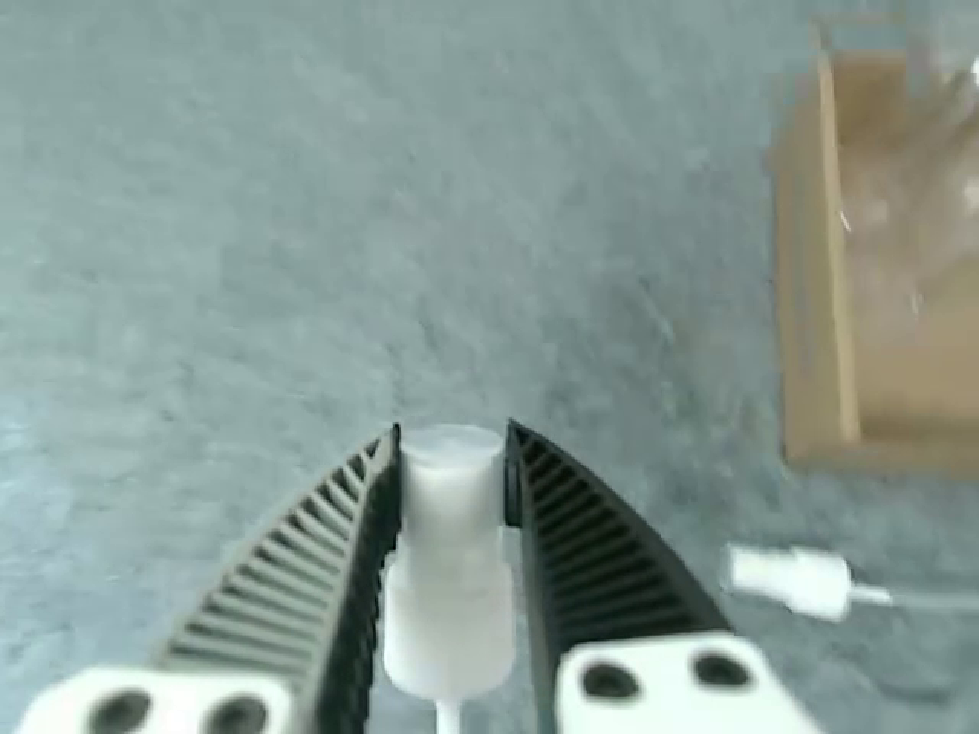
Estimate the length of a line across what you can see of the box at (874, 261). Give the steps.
Real size ~ 18.5 cm
Endpoints: (874, 51), (874, 471)
Apparent size = 471 - 51 = 420 px
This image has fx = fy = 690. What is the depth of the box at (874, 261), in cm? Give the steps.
Depth = focal length * real size / apparent size = 690 * 18.5 / 420 = 30.4 cm
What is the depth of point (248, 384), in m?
0.329
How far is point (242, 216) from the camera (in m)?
0.364
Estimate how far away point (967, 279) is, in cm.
33.4
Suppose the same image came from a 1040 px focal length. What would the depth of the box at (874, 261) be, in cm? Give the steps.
Depth = focal length * real size / apparent size = 1040 * 18.5 / 420 = 45.8 cm
